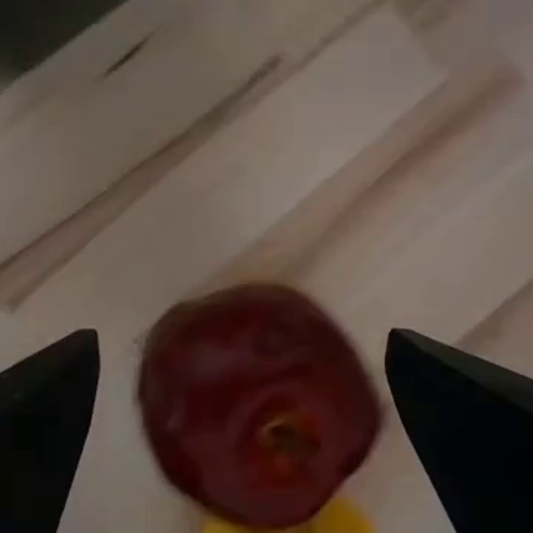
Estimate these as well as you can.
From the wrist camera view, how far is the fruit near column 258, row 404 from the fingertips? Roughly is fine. 24 millimeters
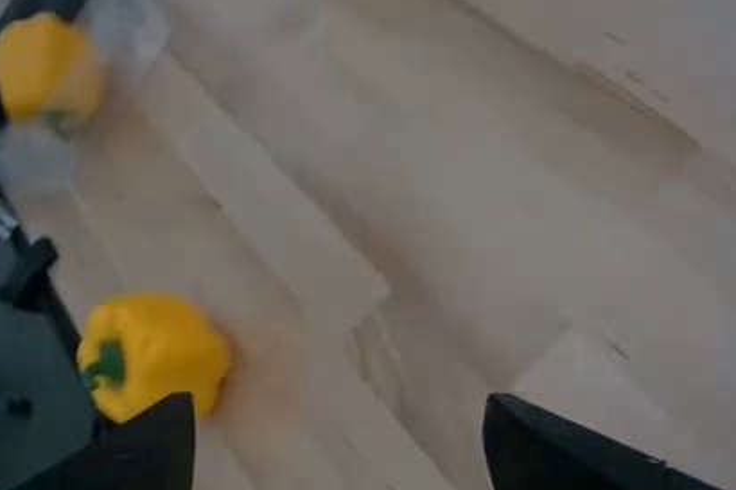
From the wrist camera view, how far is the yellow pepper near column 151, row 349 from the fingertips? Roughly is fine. 207 millimeters
